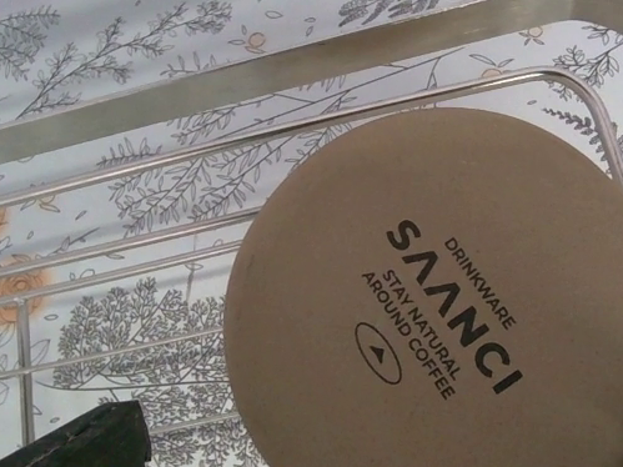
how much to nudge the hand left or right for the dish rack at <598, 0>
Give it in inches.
For the dish rack at <598, 0>: 1.6 in to the right.

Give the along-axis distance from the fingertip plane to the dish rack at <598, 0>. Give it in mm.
Roughly 45 mm ahead of the tips.

